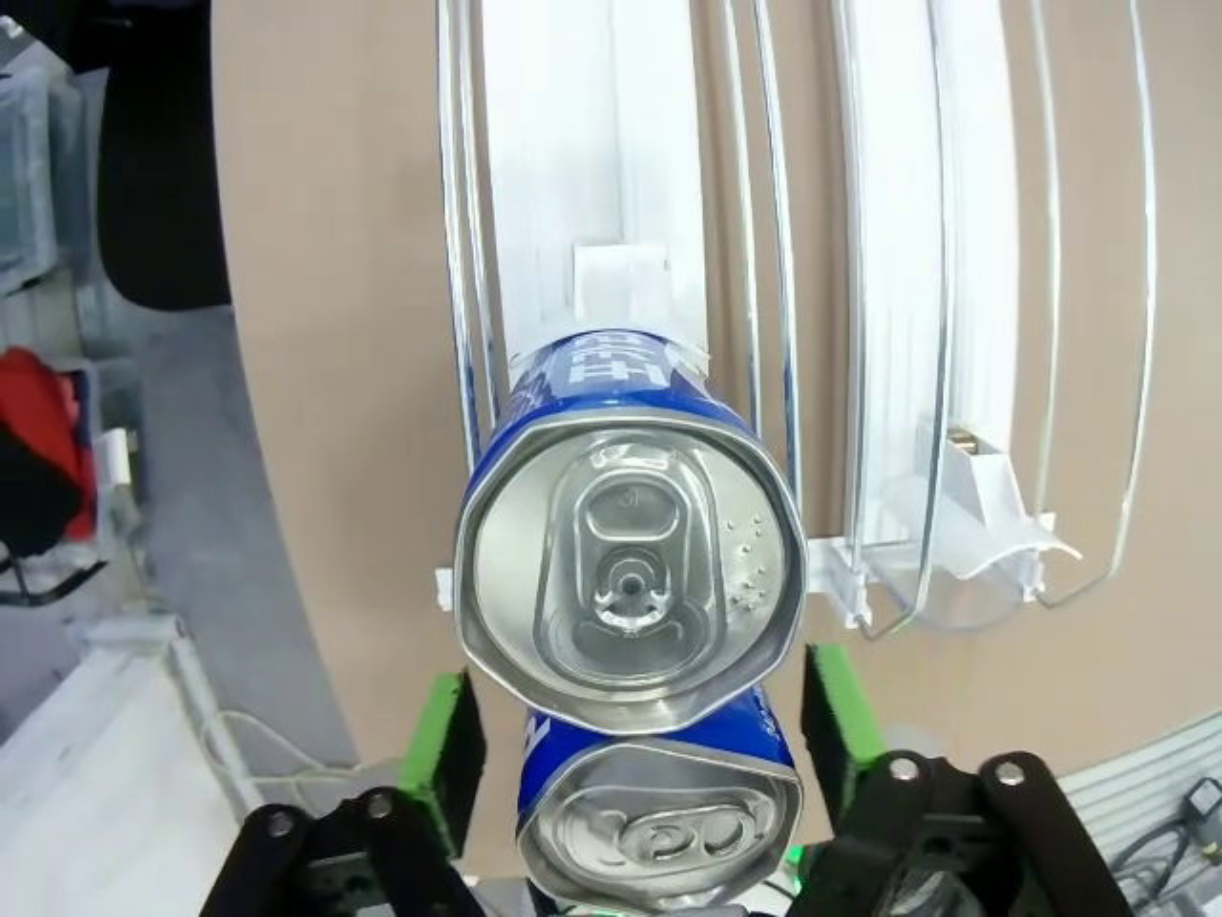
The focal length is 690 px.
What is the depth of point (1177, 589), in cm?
27.3
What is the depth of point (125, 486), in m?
1.061
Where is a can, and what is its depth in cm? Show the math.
Pixel: (631, 553)
Edge pixels: (475, 476), (802, 599)
Apparent span = sqrt((802 - 475)^2 + (599 - 476)^2) = 349 px
Real span: about 5.0 cm
Distance = focal length * real span / apparent span = 690 * 5.0 / 349 = 9.9 cm
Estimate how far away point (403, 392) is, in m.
0.225
